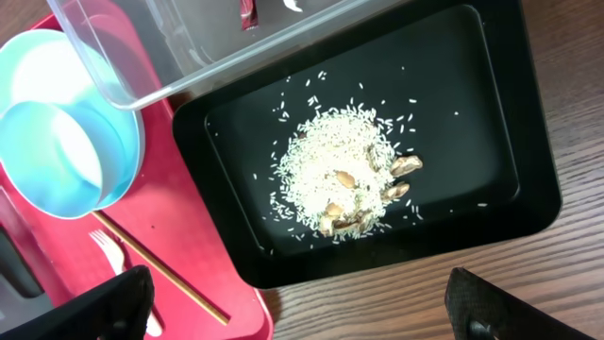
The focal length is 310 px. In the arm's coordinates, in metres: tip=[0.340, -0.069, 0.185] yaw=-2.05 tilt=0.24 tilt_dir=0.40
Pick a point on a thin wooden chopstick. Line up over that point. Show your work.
Thin wooden chopstick: at (101, 217)
Going straight down, the gripper lands at: (339, 153)
Offset right in the picture ≈ -0.272 m
Offset up in the picture ≈ -0.093 m
Picture right, in the arm's axes = (cos(yaw), sin(yaw)) = (cos(-2.05), sin(-2.05)) = (-0.461, -0.887)
Picture up, in the arm's axes = (-sin(yaw), cos(yaw)) = (0.887, -0.461)
Move = offset right · picture right + offset up · picture up = -0.272 · (-0.461, -0.887) + (-0.093) · (0.887, -0.461) = (0.043, 0.284) m
Target = tip + move = (0.340, -0.069) + (0.043, 0.284) = (0.383, 0.215) m
Length of the move = √(0.043² + 0.284²) = 0.287 m
Already lined up (within 0.02 m)? 0.287 ≥ 0.02, so no
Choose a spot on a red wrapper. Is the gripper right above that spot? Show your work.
Red wrapper: at (248, 25)
Going straight down, the gripper lands at: (339, 153)
Offset right in the picture ≈ -0.079 m
Offset up in the picture ≈ 0.105 m
Picture right, in the arm's axes = (cos(yaw), sin(yaw)) = (cos(-2.05), sin(-2.05)) = (-0.461, -0.887)
Picture up, in the arm's axes = (-sin(yaw), cos(yaw)) = (0.887, -0.461)
Move = offset right · picture right + offset up · picture up = -0.079 · (-0.461, -0.887) + 0.105 · (0.887, -0.461) = (0.130, 0.022) m
Target = tip + move = (0.340, -0.069) + (0.130, 0.022) = (0.470, -0.047) m
Length of the move = √(0.130² + 0.022²) = 0.132 m
Lined up (within 0.02 m)? 0.132 ≥ 0.02, so no
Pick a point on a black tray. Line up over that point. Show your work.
Black tray: at (456, 42)
Going straight down, the gripper lands at: (339, 153)
Offset right in the picture ≈ 0.086 m
Offset up in the picture ≈ 0.091 m
Picture right, in the arm's axes = (cos(yaw), sin(yaw)) = (cos(-2.05), sin(-2.05)) = (-0.461, -0.887)
Picture up, in the arm's axes = (-sin(yaw), cos(yaw)) = (0.887, -0.461)
Move = offset right · picture right + offset up · picture up = 0.086 · (-0.461, -0.887) + 0.091 · (0.887, -0.461) = (0.041, -0.118) m
Target = tip + move = (0.340, -0.069) + (0.041, -0.118) = (0.381, -0.187) m
Length of the move = √(0.041² + (-0.118)²) = 0.125 m
Already lined up (within 0.02 m)? 0.125 ≥ 0.02, so no
